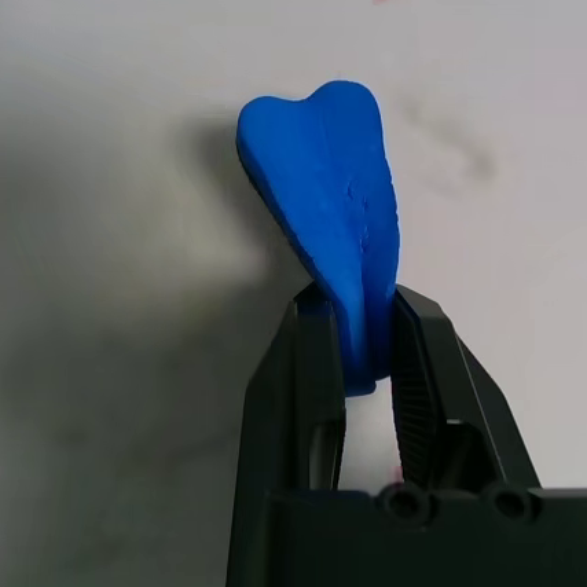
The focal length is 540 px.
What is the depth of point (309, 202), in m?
0.123
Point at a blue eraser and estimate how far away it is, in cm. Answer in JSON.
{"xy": [311, 151], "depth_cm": 12.5}
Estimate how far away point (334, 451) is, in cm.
8.4
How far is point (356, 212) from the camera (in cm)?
12.7
